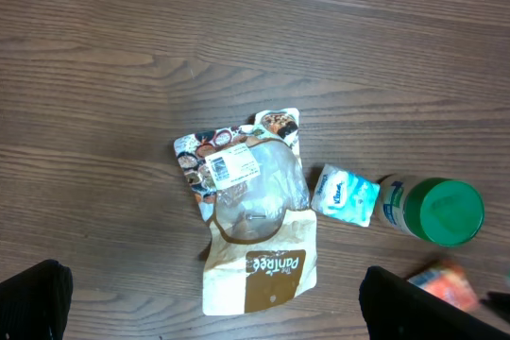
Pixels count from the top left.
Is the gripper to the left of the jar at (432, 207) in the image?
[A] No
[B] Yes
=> B
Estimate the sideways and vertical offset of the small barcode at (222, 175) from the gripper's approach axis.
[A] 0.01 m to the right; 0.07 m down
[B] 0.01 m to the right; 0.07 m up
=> A
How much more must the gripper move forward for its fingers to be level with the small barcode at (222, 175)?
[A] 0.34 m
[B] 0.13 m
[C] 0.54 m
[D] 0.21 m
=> D
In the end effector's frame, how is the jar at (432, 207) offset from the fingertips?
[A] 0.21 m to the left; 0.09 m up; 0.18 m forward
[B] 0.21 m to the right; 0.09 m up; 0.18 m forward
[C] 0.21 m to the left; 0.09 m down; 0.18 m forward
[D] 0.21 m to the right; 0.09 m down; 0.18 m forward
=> D
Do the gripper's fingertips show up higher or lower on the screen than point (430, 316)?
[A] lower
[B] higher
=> B
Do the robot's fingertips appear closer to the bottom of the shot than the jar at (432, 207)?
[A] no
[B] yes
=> B
